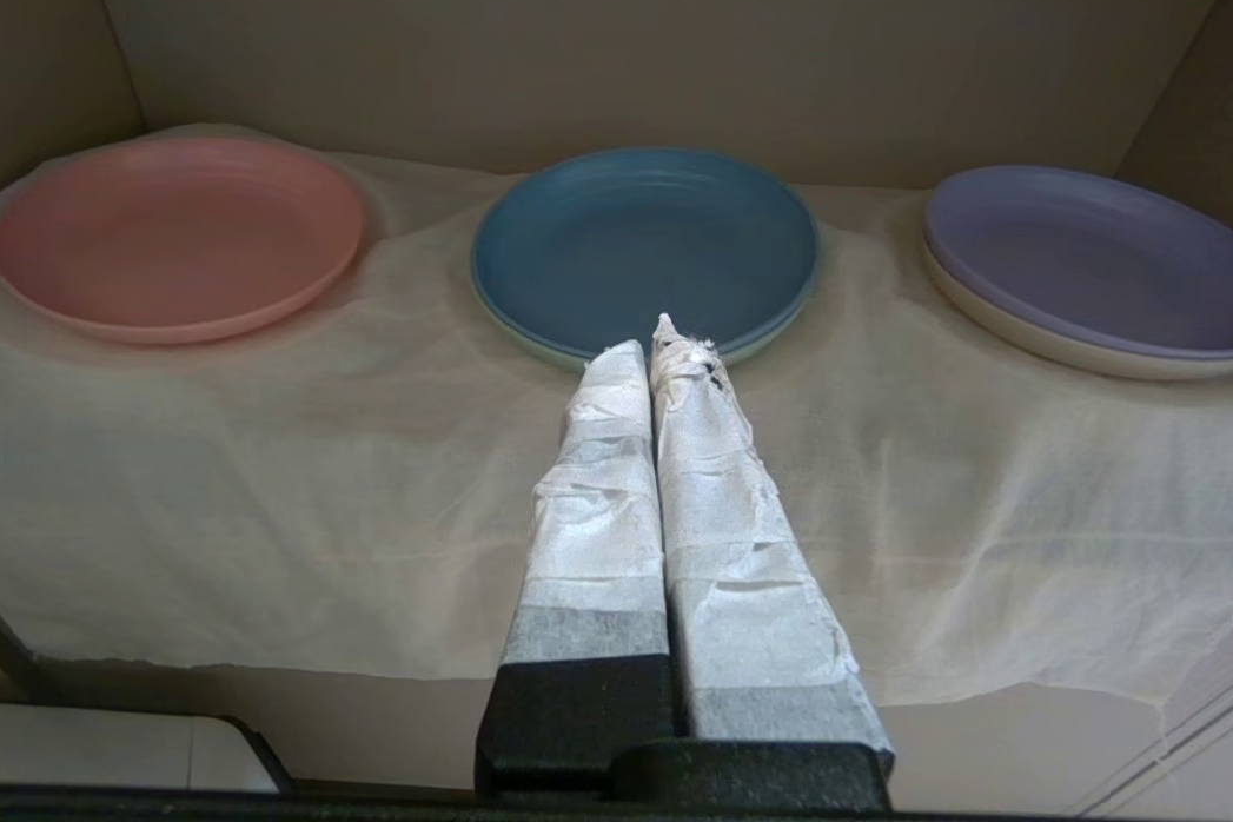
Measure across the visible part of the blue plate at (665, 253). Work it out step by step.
Actual size ≈ 18.3 cm
Edge pixels: (472, 256), (817, 251)
Apparent size = √((817 - 472)² + (256 - 251)²) = 345 px
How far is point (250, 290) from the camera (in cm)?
39.6
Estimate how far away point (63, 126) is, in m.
0.492
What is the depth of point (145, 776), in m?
0.458
